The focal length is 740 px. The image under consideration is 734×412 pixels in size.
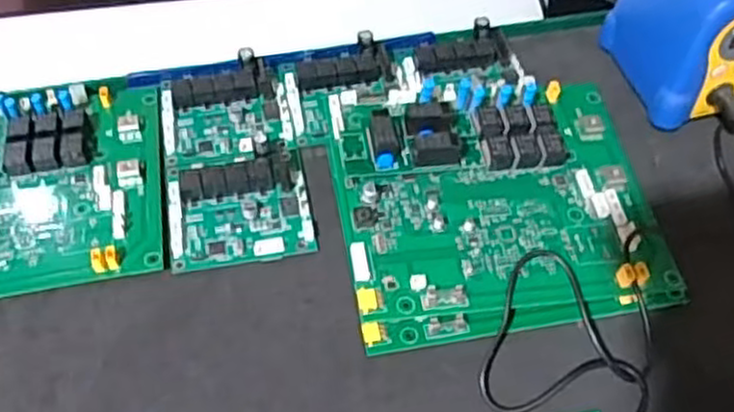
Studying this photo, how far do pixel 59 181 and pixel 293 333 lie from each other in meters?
0.204

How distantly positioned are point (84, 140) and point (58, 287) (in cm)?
11.5

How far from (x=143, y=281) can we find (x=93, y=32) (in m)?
0.493

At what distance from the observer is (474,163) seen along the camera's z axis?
1.605 feet

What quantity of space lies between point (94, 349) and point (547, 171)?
0.309 metres

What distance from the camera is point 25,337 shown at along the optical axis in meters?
0.452

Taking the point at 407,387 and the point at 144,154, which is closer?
the point at 407,387

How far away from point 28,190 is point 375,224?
0.244m

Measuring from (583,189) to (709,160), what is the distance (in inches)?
4.63

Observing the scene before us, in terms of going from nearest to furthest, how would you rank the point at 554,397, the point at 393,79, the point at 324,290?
the point at 554,397 → the point at 324,290 → the point at 393,79

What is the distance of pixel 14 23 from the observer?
84.8 cm

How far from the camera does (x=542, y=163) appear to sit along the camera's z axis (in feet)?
1.618

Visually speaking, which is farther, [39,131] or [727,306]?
[39,131]

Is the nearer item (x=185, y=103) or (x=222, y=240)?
(x=222, y=240)

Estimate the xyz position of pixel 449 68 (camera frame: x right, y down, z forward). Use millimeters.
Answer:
(66, -109, 591)

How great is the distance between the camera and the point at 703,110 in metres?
0.547

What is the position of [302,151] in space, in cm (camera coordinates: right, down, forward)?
(-4.7, -4.0, 54.2)

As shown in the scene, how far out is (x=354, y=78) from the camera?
0.581 metres

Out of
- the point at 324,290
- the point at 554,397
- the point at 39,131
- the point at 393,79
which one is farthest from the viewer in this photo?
the point at 393,79

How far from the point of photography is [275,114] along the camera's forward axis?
1.826ft

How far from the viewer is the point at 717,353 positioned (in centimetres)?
44.7

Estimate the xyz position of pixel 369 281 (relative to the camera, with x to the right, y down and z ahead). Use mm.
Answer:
(1, 44, 434)

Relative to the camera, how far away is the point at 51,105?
21.60 inches
